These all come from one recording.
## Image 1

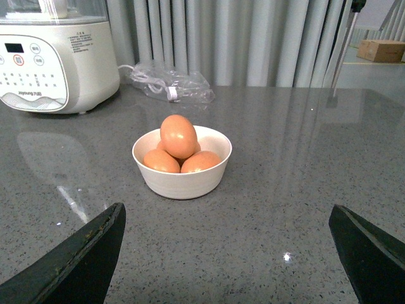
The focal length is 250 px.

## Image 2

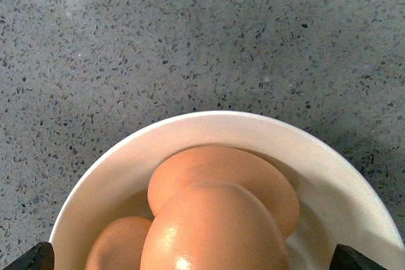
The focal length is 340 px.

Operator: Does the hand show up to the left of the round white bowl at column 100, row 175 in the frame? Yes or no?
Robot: no
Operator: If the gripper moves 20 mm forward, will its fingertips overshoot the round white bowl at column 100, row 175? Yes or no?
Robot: no
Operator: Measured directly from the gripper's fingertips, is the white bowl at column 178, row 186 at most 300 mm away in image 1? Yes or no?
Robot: yes
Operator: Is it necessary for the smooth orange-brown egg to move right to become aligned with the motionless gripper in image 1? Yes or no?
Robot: yes
